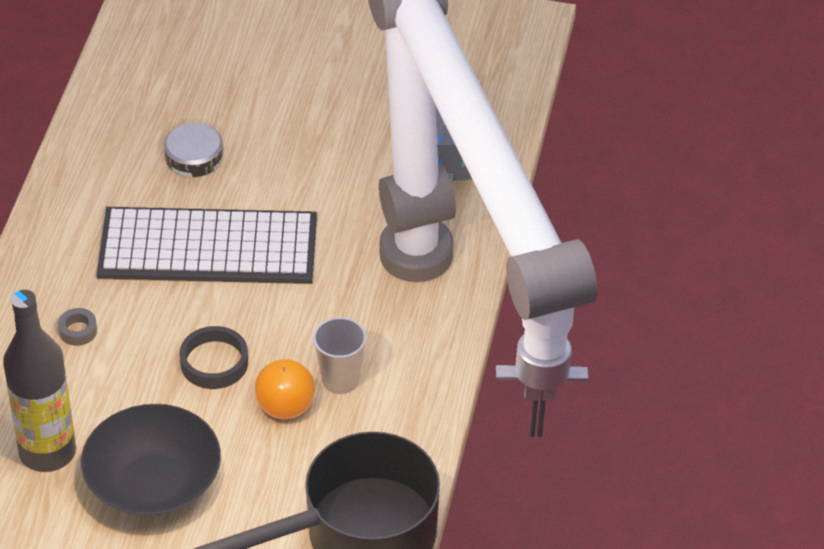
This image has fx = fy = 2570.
### What's the depth to the bowl seen at column 150, row 459 (feet)?
11.1 feet

### The can seen at column 193, row 150 — depth (feet)?
12.2 feet

### Give the depth of the cup seen at column 340, row 353 relative to the camera. Report lengths in feet.
11.4 feet

### Tell me how far into the scene the surface at column 175, row 210 sits, measured from the camera. Report lengths in feet.
12.0 feet

### What distance separates the cup seen at column 340, row 353 from the pot seen at column 360, row 498 (feet)?
0.8 feet

### Distance of the pot seen at column 360, row 498 from camera < 5 feet?
no

### distance from camera to the surface at column 344, row 354 (feet)?
11.4 feet

